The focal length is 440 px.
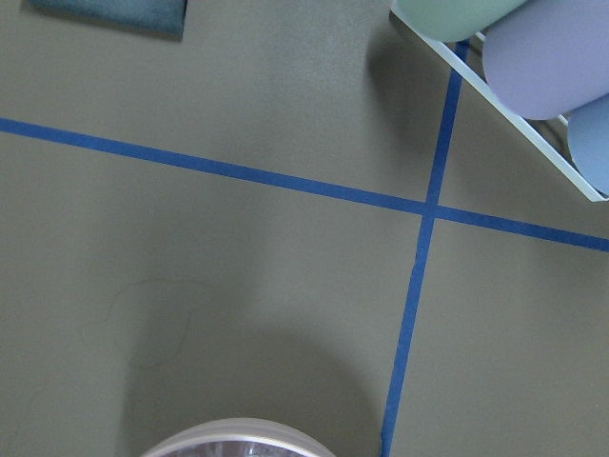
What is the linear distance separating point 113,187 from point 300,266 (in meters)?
0.156

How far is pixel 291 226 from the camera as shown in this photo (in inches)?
13.54

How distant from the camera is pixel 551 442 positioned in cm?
35.2

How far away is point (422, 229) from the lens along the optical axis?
34.8 centimetres

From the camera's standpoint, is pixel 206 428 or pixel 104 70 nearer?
pixel 206 428

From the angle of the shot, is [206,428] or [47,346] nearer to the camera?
[206,428]

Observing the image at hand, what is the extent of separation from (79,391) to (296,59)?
307 millimetres

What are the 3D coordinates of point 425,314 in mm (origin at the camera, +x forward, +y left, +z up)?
(348, -95, -69)

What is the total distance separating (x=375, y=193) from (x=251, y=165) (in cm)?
9.9

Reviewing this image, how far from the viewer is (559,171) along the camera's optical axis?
0.352 meters

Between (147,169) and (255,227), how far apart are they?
9.4cm

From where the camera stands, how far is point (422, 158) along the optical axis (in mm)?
348

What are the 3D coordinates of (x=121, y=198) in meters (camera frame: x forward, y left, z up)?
(0.339, 0.142, 0.022)

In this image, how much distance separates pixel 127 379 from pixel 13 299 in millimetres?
106

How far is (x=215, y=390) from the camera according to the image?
34.2 cm

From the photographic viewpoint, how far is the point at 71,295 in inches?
13.30

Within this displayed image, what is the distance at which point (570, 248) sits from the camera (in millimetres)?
353

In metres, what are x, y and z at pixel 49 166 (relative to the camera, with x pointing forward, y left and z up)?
(0.337, 0.197, 0.047)

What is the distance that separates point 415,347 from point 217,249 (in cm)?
17.4

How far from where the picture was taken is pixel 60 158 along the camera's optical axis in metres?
0.337
